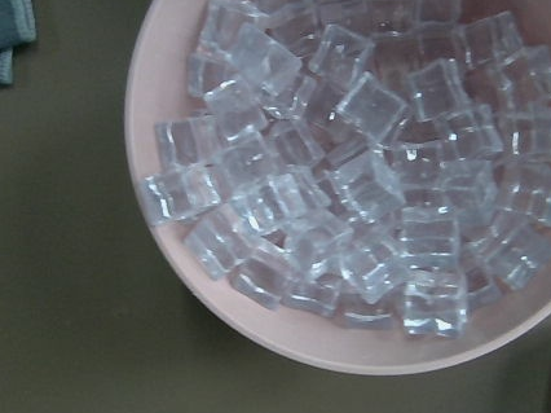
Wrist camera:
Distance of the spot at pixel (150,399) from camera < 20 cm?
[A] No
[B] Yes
[A] No
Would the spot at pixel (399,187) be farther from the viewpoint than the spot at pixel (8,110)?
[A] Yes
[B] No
[B] No
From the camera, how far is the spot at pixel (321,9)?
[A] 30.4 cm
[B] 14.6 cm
[A] 30.4 cm
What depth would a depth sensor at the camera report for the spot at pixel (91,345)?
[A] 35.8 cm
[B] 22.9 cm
[A] 35.8 cm
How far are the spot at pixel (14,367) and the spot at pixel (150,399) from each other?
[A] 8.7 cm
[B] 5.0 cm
[A] 8.7 cm
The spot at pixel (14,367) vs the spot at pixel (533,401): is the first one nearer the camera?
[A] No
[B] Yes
[A] No
